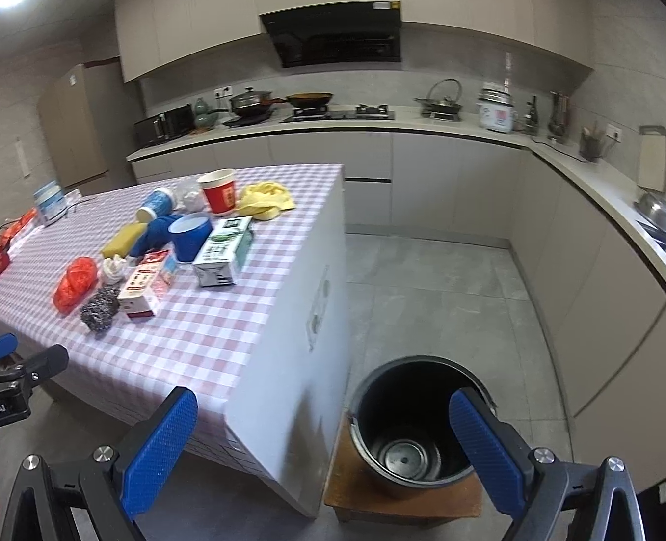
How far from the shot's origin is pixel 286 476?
450mm

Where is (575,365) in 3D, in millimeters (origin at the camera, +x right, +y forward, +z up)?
(1055, 929, -371)

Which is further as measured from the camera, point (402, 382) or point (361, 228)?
point (361, 228)

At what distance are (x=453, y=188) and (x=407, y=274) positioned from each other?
65.5cm

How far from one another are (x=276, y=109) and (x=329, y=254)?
2.071 meters

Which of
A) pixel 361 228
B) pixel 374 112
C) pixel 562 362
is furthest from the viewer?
pixel 361 228

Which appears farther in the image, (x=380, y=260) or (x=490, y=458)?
(x=380, y=260)

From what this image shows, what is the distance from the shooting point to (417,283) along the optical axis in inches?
67.39

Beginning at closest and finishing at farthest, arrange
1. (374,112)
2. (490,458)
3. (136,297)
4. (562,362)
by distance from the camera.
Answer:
1. (490,458)
2. (136,297)
3. (562,362)
4. (374,112)

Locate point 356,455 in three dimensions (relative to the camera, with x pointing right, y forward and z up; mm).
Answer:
(55, 581, -412)

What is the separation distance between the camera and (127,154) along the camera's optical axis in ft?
6.994

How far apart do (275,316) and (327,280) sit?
0.334m

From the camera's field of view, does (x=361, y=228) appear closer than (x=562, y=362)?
No

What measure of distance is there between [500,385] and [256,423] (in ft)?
4.004

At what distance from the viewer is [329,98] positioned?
1.872 metres

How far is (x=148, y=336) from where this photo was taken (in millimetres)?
316

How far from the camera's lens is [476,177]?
67.45 inches

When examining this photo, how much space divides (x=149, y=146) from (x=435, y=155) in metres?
2.265

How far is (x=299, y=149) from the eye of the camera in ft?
6.039

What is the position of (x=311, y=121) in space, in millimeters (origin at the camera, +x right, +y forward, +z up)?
(-125, 1744, 952)

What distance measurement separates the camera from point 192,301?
0.363m

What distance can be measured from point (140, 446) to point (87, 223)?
3.154 feet

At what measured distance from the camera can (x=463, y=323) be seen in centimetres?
143.9
